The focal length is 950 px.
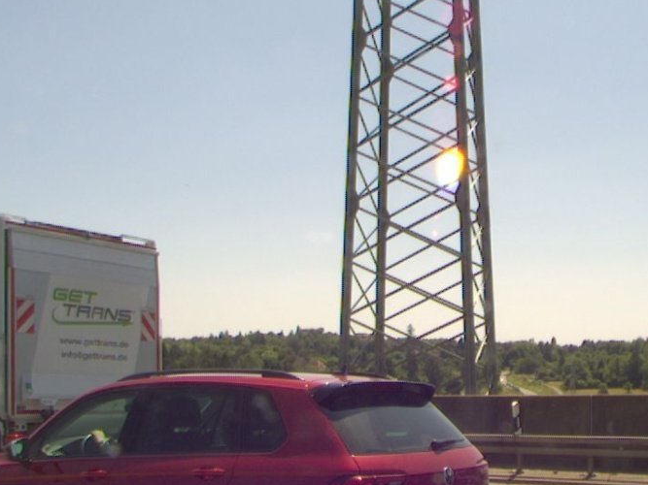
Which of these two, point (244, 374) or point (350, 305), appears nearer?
point (244, 374)

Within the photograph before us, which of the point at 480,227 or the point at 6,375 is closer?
the point at 6,375

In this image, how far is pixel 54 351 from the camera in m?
12.8

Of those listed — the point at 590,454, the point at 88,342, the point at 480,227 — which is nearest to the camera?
the point at 88,342

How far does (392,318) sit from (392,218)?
513 centimetres

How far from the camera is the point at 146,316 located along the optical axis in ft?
46.5

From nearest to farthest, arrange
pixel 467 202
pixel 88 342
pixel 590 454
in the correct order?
1. pixel 88 342
2. pixel 590 454
3. pixel 467 202

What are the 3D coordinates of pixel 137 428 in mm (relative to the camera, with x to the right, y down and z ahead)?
(-1157, 1114, 5961)

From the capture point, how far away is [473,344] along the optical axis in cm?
4350

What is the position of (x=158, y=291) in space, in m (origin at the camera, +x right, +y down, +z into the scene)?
(-2.37, 0.70, 14.18)

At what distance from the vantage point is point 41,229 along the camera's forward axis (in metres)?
13.0

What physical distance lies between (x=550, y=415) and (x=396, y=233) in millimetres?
28585

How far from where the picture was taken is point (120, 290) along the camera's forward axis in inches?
546

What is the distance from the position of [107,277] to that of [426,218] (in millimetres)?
32293

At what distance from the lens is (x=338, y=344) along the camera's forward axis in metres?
45.5

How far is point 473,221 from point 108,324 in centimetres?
3789

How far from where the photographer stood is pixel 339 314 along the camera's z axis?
4570cm

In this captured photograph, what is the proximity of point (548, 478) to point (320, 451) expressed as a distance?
11.3m

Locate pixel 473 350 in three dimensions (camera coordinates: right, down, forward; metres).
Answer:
(6.92, 4.76, 43.39)

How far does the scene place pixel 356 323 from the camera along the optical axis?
4543cm

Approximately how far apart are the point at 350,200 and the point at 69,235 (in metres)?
33.5

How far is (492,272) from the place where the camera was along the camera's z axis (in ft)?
162

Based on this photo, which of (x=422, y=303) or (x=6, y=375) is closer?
(x=6, y=375)
